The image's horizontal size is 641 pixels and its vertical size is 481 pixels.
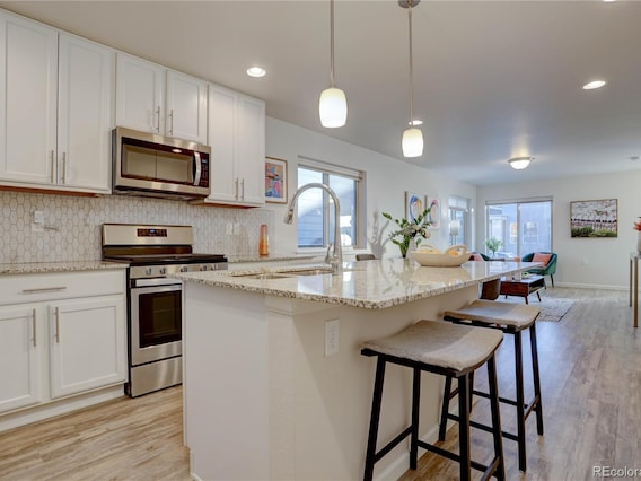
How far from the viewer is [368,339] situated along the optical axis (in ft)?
4.96

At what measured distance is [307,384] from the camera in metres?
1.24

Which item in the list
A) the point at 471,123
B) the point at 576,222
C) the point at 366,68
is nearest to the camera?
the point at 366,68

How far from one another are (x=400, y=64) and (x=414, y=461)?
2.52 metres

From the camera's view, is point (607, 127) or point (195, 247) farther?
point (607, 127)

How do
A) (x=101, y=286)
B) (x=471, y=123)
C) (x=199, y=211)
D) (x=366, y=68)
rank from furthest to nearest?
(x=471, y=123)
(x=199, y=211)
(x=366, y=68)
(x=101, y=286)

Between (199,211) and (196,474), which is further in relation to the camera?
(199,211)

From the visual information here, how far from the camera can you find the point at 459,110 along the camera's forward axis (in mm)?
3800

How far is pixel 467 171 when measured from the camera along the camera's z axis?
7.10 metres

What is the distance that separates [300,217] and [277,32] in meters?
2.34

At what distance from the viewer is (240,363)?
4.45ft

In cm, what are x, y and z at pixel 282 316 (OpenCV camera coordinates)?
(-12, 24, 120)

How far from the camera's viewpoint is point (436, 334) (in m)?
1.52

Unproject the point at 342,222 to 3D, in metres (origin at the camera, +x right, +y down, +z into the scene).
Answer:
(0.29, -0.24, 5.16)

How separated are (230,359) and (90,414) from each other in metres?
1.41

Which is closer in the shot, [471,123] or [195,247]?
[195,247]

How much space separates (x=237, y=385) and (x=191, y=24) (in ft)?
6.79

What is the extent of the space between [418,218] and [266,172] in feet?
10.1

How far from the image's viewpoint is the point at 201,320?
61.2 inches

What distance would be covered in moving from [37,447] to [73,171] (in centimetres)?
156

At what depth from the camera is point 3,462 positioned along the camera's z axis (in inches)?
67.1

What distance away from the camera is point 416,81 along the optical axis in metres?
3.12

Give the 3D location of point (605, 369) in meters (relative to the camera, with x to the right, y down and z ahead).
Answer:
(2.19, 0.99, 3.03)
